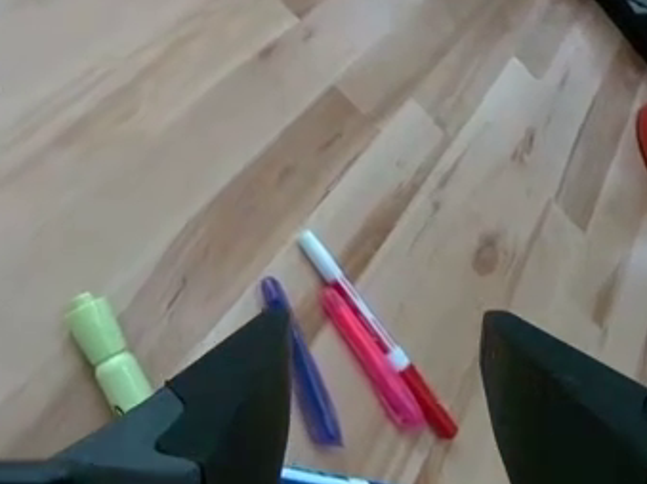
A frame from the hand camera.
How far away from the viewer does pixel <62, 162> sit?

Its depth is about 28.4 cm.

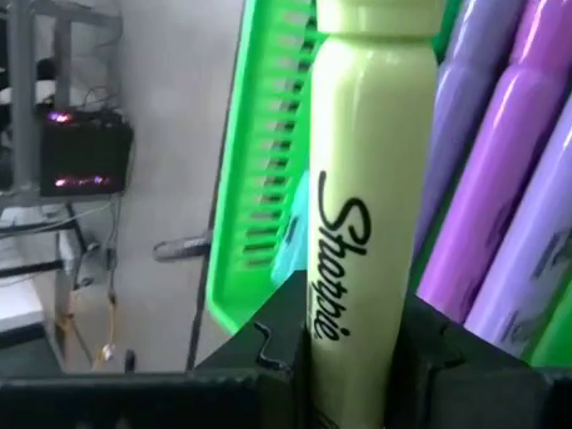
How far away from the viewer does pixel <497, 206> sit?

Its depth is about 11.6 cm.

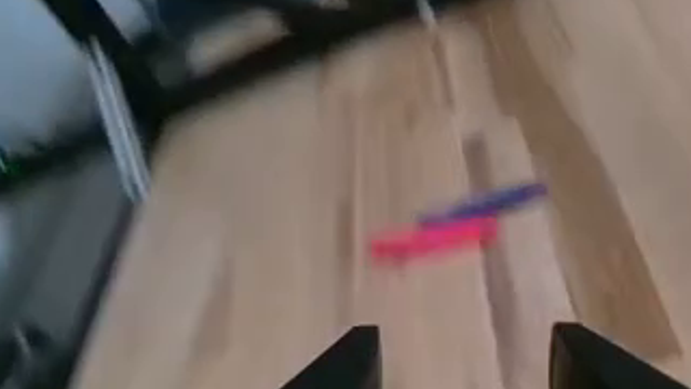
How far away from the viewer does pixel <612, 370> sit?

Its depth is about 8.3 cm.

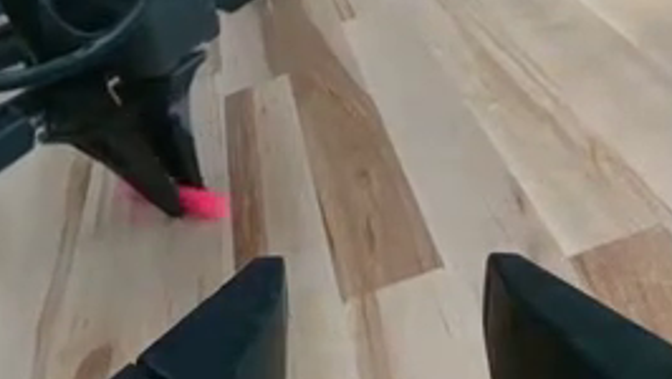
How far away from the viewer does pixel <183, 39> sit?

Its depth is about 36.6 cm.

